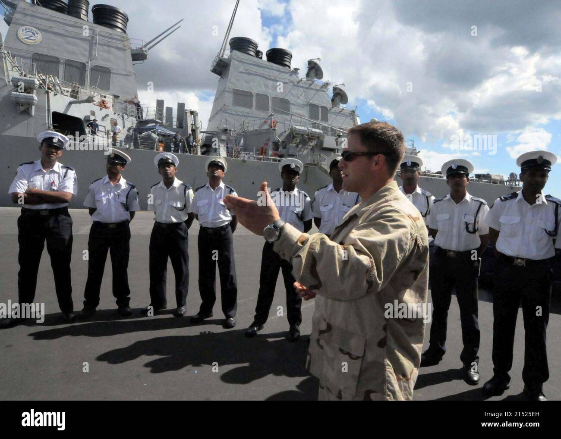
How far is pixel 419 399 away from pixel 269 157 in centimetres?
1464

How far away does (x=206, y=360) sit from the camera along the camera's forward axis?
2871 mm

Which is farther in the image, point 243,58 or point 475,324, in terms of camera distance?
point 243,58

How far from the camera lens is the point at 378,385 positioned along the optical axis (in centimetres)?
110

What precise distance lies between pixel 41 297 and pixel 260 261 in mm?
3832

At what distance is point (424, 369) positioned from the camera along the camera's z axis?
9.35ft

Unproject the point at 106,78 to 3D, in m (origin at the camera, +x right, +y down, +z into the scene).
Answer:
(-9.49, -7.72, 17.17)

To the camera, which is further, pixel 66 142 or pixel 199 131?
pixel 199 131

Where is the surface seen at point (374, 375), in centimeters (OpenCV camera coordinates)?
(33, 55, 110)

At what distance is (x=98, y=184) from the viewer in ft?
13.2

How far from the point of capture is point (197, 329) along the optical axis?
3.56m

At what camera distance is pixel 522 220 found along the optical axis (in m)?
2.66

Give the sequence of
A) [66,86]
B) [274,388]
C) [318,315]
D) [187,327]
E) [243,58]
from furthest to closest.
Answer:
[243,58]
[66,86]
[187,327]
[274,388]
[318,315]

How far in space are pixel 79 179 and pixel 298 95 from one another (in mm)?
14034

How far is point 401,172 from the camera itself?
4.15 meters

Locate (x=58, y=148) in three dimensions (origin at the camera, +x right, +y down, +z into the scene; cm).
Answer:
(-254, -81, 359)

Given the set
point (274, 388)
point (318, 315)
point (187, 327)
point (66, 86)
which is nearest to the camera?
point (318, 315)

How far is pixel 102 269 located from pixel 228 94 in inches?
686

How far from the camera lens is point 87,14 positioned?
18344 millimetres

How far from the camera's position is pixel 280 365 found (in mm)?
2844

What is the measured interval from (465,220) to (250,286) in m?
3.35

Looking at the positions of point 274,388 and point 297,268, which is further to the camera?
point 274,388

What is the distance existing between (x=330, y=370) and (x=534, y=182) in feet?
8.37
